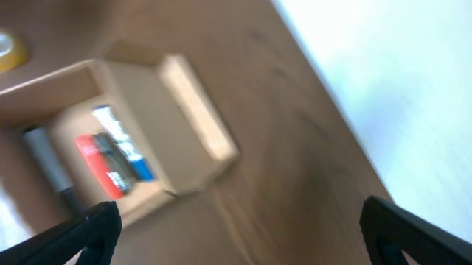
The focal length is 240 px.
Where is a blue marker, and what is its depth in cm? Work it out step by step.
Location: (104, 114)
Endpoints: (98, 106), (153, 179)
Apparent span = sqrt((153 - 98)**2 + (179 - 106)**2) = 91 px
True span ~ 14.2 cm
Depth = focal length * true span / apparent span = 240 * 14.2 / 91 = 37.5 cm
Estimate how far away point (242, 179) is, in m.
0.424
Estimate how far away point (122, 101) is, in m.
0.292
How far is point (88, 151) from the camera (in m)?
0.344
